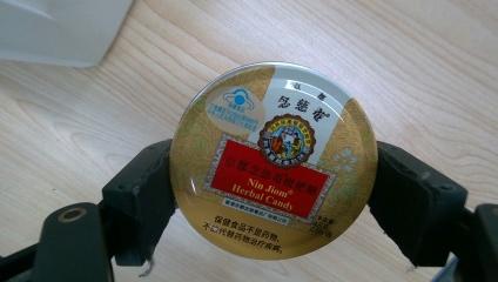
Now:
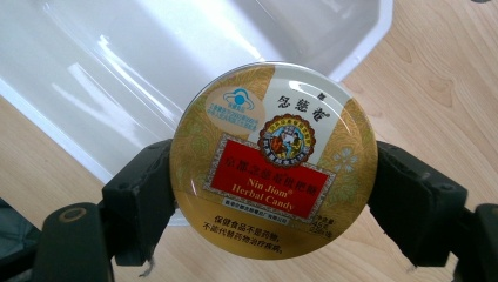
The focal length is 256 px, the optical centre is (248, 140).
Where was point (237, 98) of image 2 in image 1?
moved
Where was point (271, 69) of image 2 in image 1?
moved
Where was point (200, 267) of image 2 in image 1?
hidden
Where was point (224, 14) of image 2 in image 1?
out of view
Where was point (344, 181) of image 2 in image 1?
moved
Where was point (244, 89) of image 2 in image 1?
moved
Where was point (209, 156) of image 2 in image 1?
moved
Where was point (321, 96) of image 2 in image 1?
moved
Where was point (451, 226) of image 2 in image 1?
on the gripper
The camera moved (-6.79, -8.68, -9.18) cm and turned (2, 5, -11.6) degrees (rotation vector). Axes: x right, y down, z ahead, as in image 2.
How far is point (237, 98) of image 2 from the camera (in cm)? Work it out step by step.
In image 1: it moved, so can't triangulate
Estimated depth ≈ 6.8 cm
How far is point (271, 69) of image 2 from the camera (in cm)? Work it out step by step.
In image 1: it moved, so can't triangulate
Estimated depth ≈ 6.7 cm
